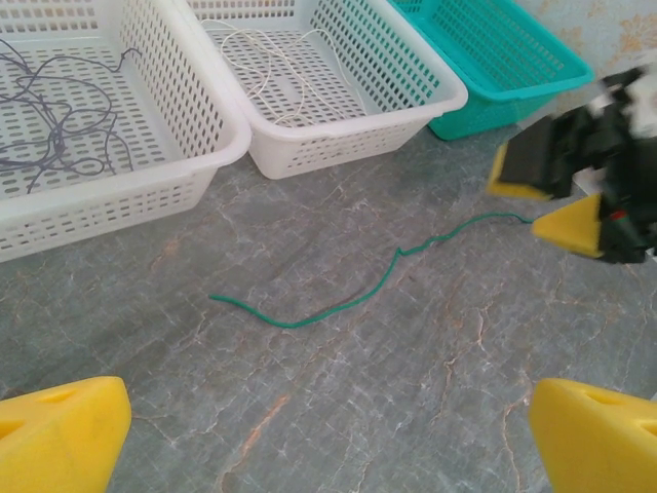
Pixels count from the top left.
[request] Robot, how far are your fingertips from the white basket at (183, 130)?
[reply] 0.364 m in a straight line.
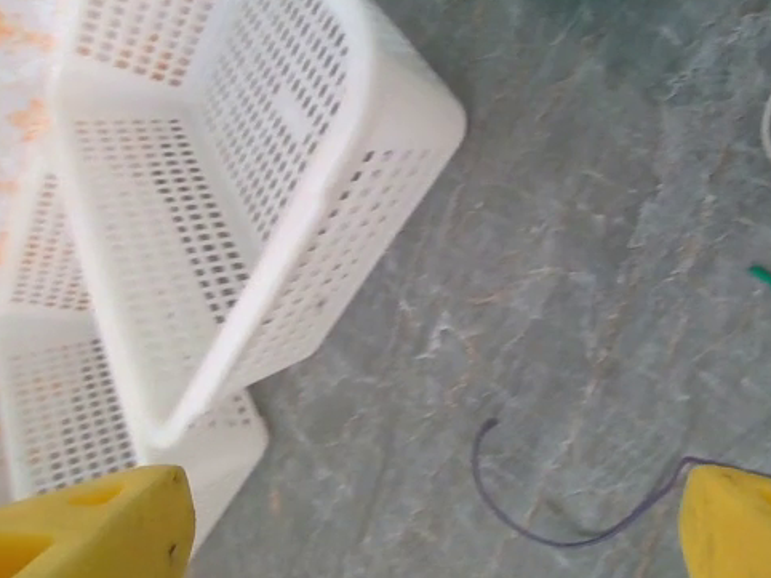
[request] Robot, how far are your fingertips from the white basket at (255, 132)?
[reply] 0.405 m in a straight line.
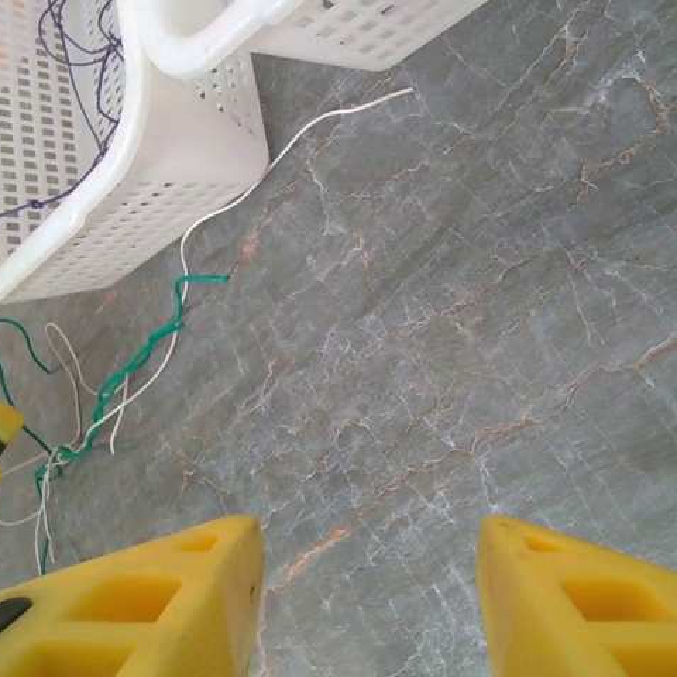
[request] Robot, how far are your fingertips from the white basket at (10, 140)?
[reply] 0.447 m in a straight line.
